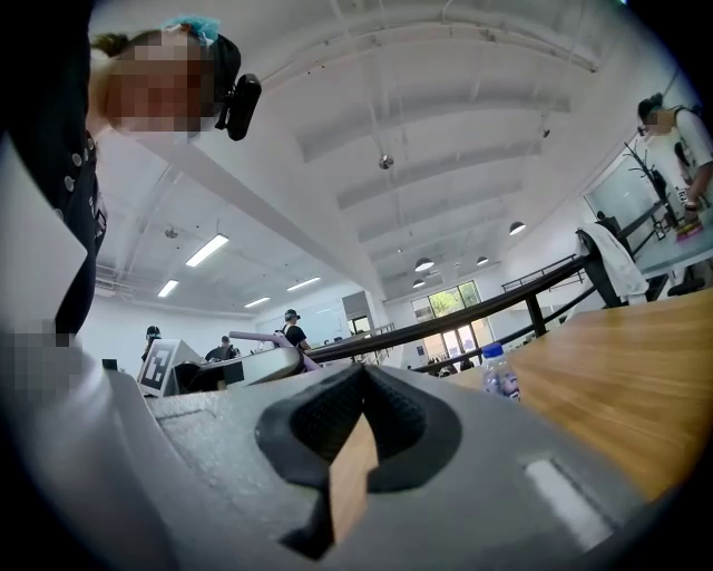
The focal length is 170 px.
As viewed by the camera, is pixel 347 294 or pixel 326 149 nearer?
pixel 326 149

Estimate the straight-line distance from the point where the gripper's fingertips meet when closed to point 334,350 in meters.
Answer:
0.93

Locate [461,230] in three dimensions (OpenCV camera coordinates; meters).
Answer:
(3.550, -1.786, 5.226)

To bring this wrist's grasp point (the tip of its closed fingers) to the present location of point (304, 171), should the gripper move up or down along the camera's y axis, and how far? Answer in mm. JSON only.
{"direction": "up", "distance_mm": 1704}

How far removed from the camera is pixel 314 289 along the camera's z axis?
6.08 m

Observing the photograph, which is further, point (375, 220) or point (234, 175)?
point (375, 220)

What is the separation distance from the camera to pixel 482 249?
20.250 ft

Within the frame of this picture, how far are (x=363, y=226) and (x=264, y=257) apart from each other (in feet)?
9.42

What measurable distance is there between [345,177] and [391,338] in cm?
316.8

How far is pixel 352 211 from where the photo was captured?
3793 millimetres

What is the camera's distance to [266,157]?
4.326 ft

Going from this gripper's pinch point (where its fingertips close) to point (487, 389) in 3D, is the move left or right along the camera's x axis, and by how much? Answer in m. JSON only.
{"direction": "right", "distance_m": 0.258}

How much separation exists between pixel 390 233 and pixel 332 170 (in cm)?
272.5

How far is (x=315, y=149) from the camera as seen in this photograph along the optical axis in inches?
85.28

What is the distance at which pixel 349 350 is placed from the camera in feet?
3.05

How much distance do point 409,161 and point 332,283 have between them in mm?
4484

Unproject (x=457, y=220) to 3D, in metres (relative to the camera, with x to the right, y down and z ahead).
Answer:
(3.200, -2.013, 4.914)

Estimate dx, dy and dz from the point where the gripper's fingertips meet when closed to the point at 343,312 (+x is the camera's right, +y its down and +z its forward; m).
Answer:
(-0.541, 1.010, 5.540)

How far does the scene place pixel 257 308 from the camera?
6298mm

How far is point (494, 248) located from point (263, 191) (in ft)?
25.98

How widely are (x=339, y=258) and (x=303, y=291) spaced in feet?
12.92

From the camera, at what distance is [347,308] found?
5.70 metres

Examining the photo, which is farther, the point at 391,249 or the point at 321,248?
the point at 391,249

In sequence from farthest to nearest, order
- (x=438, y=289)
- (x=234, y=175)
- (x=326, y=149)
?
(x=438, y=289) → (x=326, y=149) → (x=234, y=175)

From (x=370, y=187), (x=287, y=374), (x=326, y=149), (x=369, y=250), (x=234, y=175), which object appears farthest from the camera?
(x=369, y=250)

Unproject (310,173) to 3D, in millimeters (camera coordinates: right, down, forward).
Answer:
(-806, -1760, 2413)

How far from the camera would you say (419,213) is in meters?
4.40
